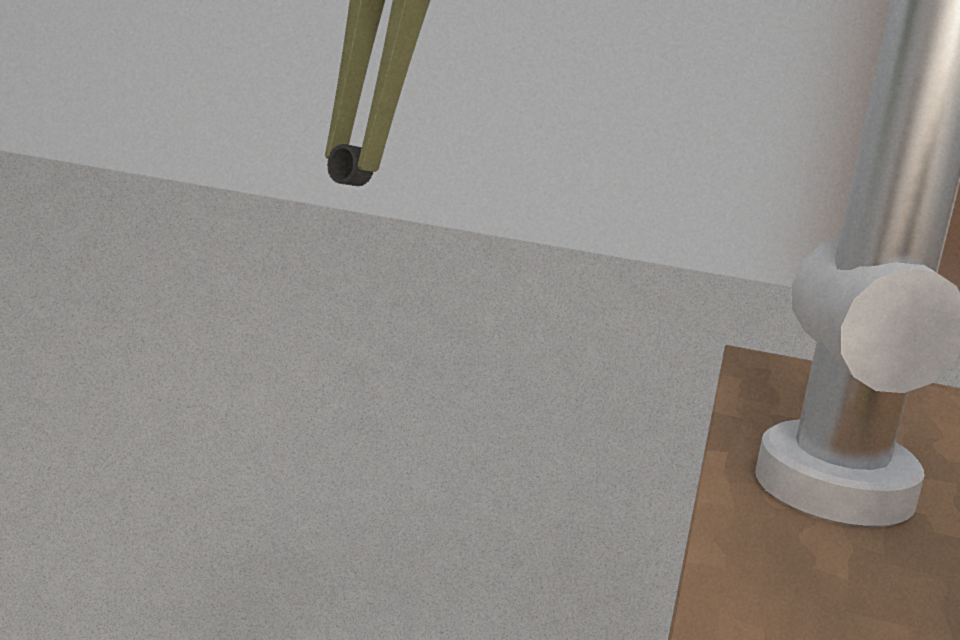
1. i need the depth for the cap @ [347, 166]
around 75 centimetres
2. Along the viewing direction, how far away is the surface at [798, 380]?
around 107 centimetres
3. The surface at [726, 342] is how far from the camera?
around 394 centimetres
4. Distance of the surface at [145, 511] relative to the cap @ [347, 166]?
around 183 centimetres
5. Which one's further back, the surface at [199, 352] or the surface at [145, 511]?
the surface at [199, 352]
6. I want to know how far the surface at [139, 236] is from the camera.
around 440 centimetres
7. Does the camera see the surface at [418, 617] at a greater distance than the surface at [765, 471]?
yes
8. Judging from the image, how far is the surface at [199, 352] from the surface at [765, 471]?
around 268 centimetres
